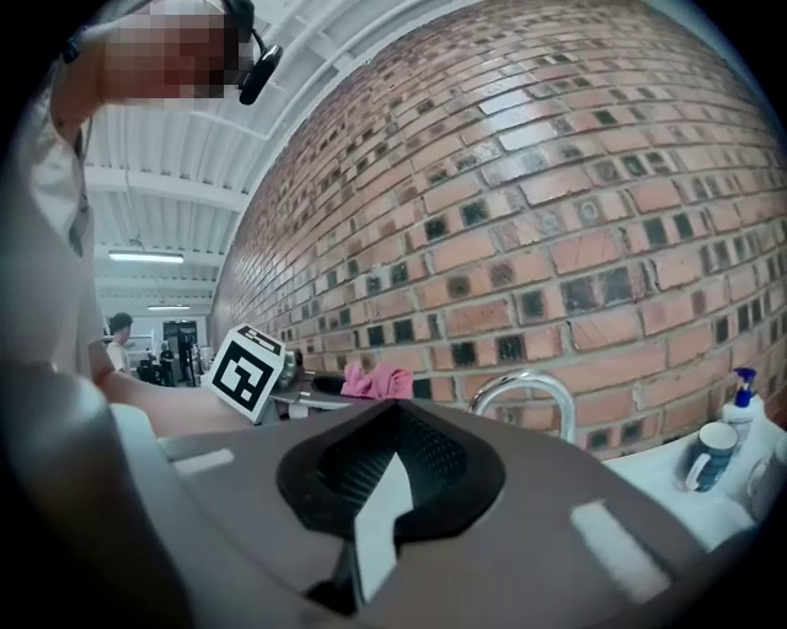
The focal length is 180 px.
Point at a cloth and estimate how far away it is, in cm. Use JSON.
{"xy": [376, 381], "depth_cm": 20.5}
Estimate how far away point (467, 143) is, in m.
0.288
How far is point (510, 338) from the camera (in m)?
0.268
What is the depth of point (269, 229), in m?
0.873
